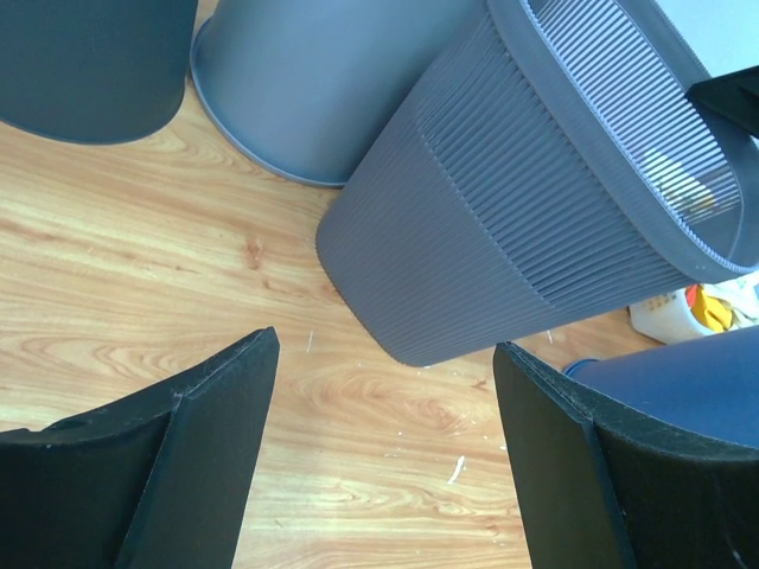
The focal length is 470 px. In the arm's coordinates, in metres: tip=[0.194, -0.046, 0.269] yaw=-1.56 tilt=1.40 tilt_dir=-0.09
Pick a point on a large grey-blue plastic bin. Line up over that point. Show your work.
Large grey-blue plastic bin: at (547, 186)
Where the gripper would land: (206, 453)
Error right in the picture ≈ 0.110 m
Error up in the picture ≈ 0.126 m
Picture right, in the arm's axes = (cos(yaw), sin(yaw)) = (cos(-1.56), sin(-1.56)) = (0.011, -1.000)
Picture up, in the arm's axes = (-sin(yaw), cos(yaw)) = (1.000, 0.011)
Move = error right × picture right + error up × picture up = 0.110 × (0.011, -1.000) + 0.126 × (1.000, 0.011) = (0.127, -0.109) m
Goal = tip + move = (0.194, -0.046) + (0.127, -0.109) = (0.321, -0.155) m
Distance to move = √(0.127² + (-0.109)²) = 0.167 m
Lined up already (within 0.02 m)? 0.167 ≥ 0.02, so no
